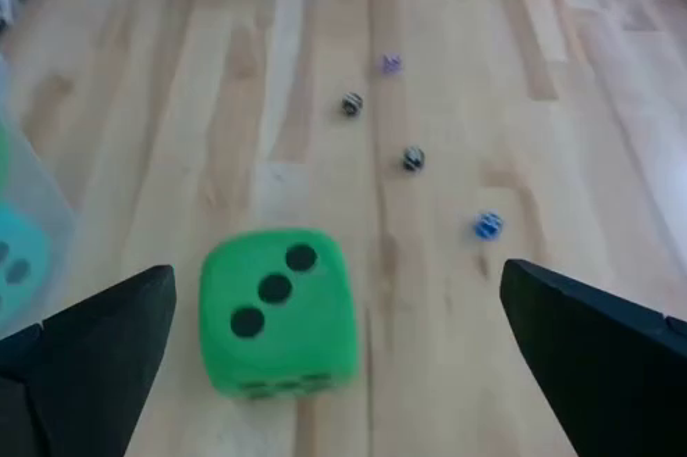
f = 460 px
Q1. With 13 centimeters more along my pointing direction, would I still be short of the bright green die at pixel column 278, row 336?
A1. no

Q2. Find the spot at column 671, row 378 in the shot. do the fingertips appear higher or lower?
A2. higher

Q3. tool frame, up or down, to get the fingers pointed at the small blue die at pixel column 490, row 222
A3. down

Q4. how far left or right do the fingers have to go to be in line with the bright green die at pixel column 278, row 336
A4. 2.4 centimeters to the left

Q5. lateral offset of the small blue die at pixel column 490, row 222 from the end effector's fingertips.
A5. 12.1 centimeters to the right

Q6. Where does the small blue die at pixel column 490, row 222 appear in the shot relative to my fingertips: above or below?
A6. above

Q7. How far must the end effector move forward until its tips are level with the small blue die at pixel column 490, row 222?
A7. 20.6 centimeters

